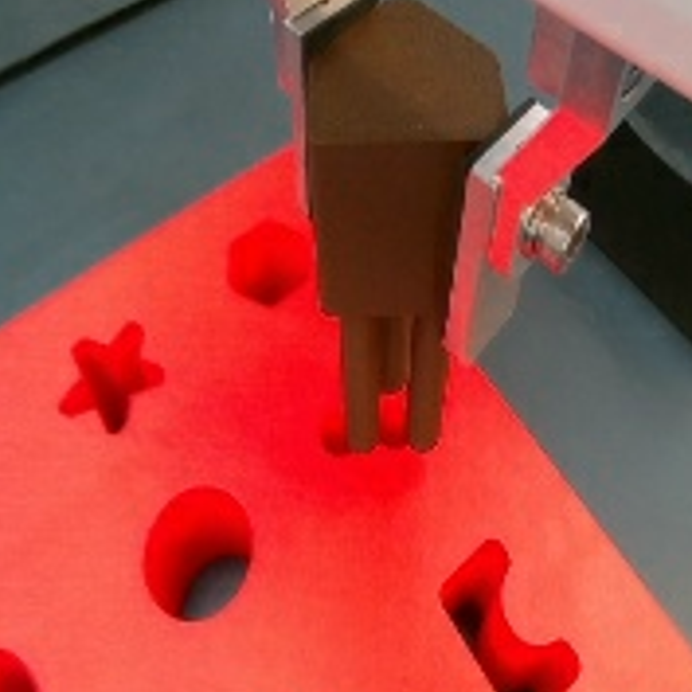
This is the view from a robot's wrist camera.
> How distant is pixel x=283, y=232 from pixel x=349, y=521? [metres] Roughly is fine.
Roughly 0.11 m.
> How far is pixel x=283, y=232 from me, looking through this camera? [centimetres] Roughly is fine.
The depth is 27 cm.
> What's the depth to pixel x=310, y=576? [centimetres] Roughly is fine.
Around 20 cm.
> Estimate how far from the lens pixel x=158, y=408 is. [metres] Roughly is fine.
The depth is 0.22 m.
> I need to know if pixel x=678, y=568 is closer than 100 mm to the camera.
no
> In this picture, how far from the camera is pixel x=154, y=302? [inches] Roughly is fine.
10 in or so.
